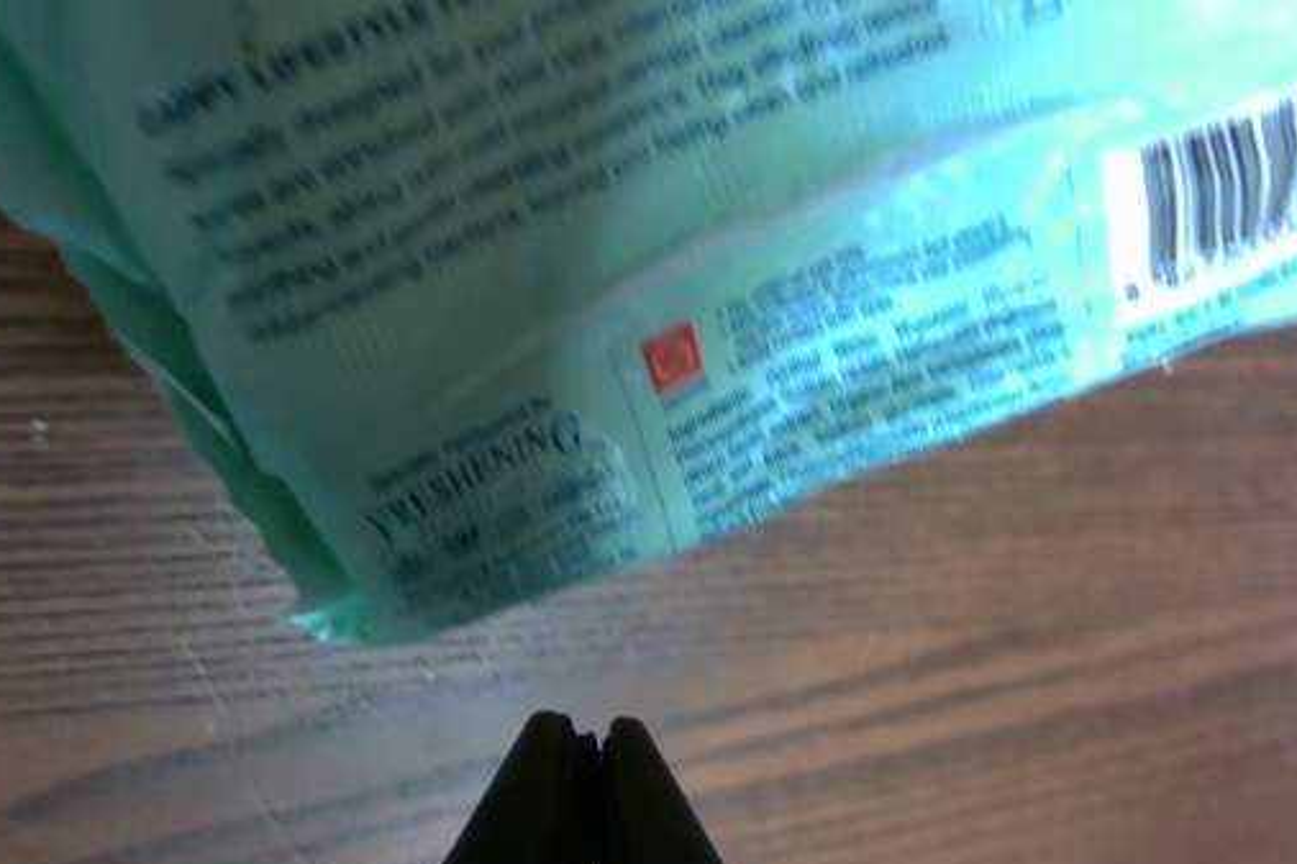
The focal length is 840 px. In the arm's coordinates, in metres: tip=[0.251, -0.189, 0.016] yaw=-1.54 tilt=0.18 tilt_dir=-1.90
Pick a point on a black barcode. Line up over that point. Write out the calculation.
Black barcode: at (1252, 175)
Going straight down, the gripper lands at: (547, 608)
Error right in the picture: about 0.059 m
Error up in the picture: about 0.063 m
Picture right, in the arm's axes = (cos(yaw), sin(yaw)) = (cos(-1.54), sin(-1.54)) = (0.031, -1.000)
Picture up, in the arm's axes = (-sin(yaw), cos(yaw)) = (1.000, 0.031)
Move = error right * picture right + error up * picture up = 0.059 * (0.031, -1.000) + 0.063 * (1.000, 0.031) = (0.065, -0.057) m
Goal = tip + move = (0.251, -0.189) + (0.065, -0.057) = (0.316, -0.246) m
Length of the move = sqrt(0.065^2 + (-0.057)^2) = 0.086 m
Lined up before the move (within 0.02 m)? 0.086 >= 0.02, so no
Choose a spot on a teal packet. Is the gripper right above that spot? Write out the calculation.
Teal packet: at (557, 270)
Going straight down, the gripper lands at: (547, 608)
Error right in the picture: about -0.002 m
Error up in the picture: about 0.057 m
Picture right, in the arm's axes = (cos(yaw), sin(yaw)) = (cos(-1.54), sin(-1.54)) = (0.031, -1.000)
Picture up, in the arm's axes = (-sin(yaw), cos(yaw)) = (1.000, 0.031)
Move = error right * picture right + error up * picture up = -0.002 * (0.031, -1.000) + 0.057 * (1.000, 0.031) = (0.057, 0.004) m
Goal = tip + move = (0.251, -0.189) + (0.057, 0.004) = (0.308, -0.185) m
Length of the move = sqrt(0.057^2 + 0.004^2) = 0.057 m
Lined up (within 0.02 m)? 0.057 >= 0.02, so no
